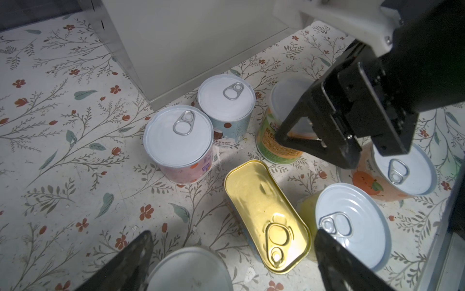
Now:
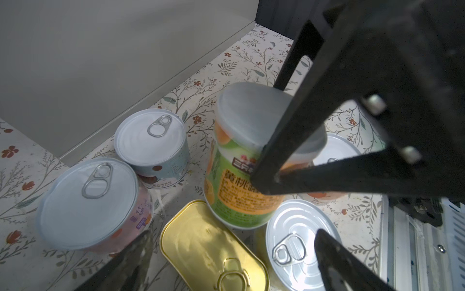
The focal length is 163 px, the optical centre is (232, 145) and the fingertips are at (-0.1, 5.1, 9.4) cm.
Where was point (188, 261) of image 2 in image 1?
[244, 204]
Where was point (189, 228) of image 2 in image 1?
[247, 180]
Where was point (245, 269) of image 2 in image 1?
[291, 227]
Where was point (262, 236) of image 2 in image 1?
[312, 205]
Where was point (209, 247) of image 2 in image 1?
[262, 199]
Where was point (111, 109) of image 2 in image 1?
[190, 70]
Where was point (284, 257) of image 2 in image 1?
[330, 229]
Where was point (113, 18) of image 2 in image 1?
out of view
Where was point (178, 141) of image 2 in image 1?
[247, 107]
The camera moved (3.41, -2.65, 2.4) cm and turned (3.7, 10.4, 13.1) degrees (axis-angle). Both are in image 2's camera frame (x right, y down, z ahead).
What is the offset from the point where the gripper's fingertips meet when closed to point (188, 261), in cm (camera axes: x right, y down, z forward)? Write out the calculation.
In image 1: (244, 204)
Lens distortion: small
Corrected for the turn = (244, 204) rotated by (-3.7, -10.4, -13.1) degrees = (229, 215)
Shift in y = 215 - 261 = -46 px
Pixels from centre = 215 - 145 = 70 px
Depth = (focal length * move down - pixels from centre * move ahead) / shift = (163 * (-2.65) - 70 * 2.4) / (-46) = (-431.95 - 168) / (-46) = -599.95 / (-46) = 13.0 cm
Right of the camera ≈ -3.5 cm
Down from the camera ≈ 8.6 cm
From the fingertips = (right, down, depth) - fingertips = (-3.5, 8.6, 13.0) - (-0.1, 5.1, 9.4) = (-3.4, 3.5, 3.6) cm
Between the fingers? no
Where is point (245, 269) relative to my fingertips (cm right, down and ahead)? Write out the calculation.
In image 1: (291, 227)
Lens distortion: small
Corrected for the turn = (291, 227) rotated by (-3.7, -10.4, -13.1) degrees = (278, 223)
Shift in y = 223 - 269 = -46 px
Pixels from centre = 223 - 145 = 78 px
Depth = (focal length * move down - pixels from centre * move ahead) / shift = (163 * (-2.65) - 78 * 2.4) / (-46) = (-431.95 - 187.2) / (-46) = -619.15 / (-46) = 13.5 cm
Right of the camera ≈ 1.1 cm
Down from the camera ≈ 9.6 cm
From the fingertips = (right, down, depth) - fingertips = (1.1, 9.6, 13.5) - (-0.1, 5.1, 9.4) = (1.2, 4.5, 4.1) cm
Between the fingers? no
